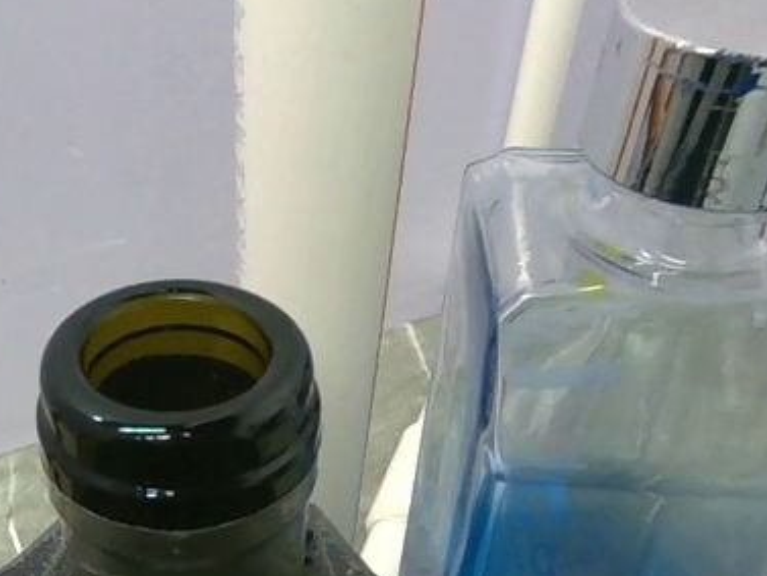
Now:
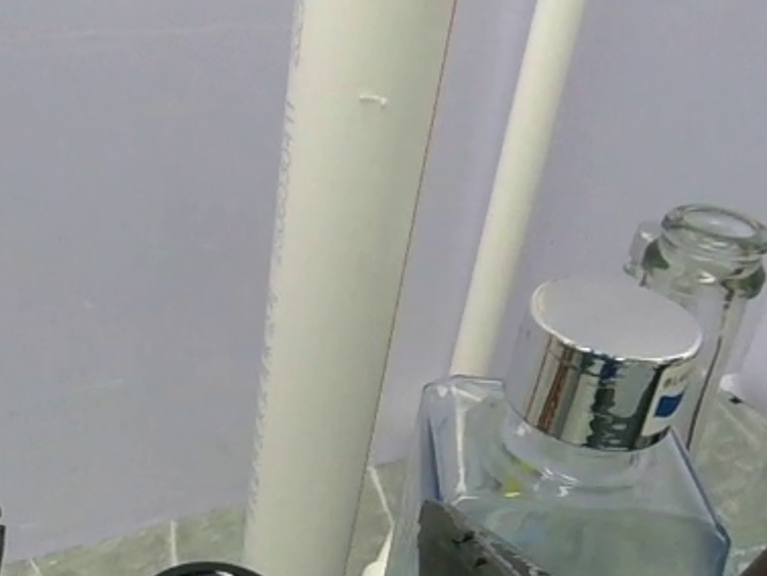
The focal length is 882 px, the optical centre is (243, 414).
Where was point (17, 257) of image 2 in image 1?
out of view
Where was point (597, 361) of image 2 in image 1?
[725, 68]
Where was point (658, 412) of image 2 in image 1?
out of view
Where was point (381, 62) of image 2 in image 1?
out of view
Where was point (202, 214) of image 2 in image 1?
[197, 32]
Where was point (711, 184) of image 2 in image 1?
out of view
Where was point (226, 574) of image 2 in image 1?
moved
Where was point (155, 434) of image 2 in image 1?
hidden
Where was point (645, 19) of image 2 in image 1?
out of view
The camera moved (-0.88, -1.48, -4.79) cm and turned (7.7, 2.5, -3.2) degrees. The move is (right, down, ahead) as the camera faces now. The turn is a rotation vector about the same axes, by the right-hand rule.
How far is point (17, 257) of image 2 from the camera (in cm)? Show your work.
In image 1: out of view, so can't triangulate
Estimated depth ~ 43.7 cm
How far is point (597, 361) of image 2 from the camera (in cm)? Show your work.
In image 1: (725, 68)
Lens distortion: small
With the camera's turn undone = (725, 68) rotated by (-7.7, -2.5, 3.2) degrees = (673, 229)
Shift in y = 229 - 361 = -132 px
Pixels from centre = 229 - 414 = -185 px
Depth = (focal length * move down - pixels from centre * move ahead) / shift = (882 * (-1.48) - (-185) * (-4.79)) / (-132) = (-1305.36 - 886.15) / (-132) = -2191.51 / (-132) = 16.6 cm
